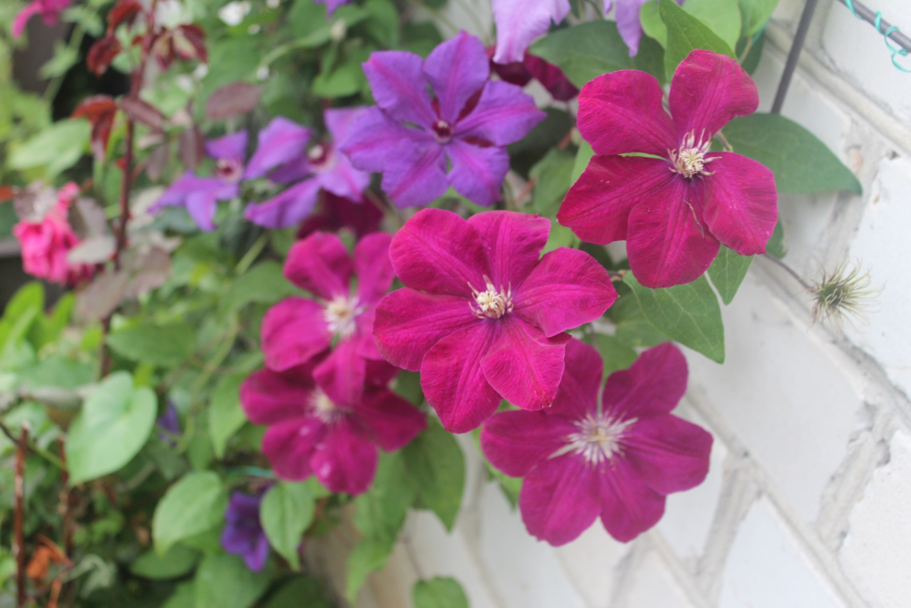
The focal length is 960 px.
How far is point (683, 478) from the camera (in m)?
0.55
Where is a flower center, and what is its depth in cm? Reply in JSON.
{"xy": [599, 437], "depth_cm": 56.4}
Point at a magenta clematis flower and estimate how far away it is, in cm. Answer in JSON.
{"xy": [485, 311], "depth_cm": 49.5}
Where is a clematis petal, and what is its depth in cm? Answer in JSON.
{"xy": [610, 195], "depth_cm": 46.3}
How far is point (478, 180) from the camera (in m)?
0.58
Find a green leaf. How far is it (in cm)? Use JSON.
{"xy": [789, 155], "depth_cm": 53.3}
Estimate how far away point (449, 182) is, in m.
0.59
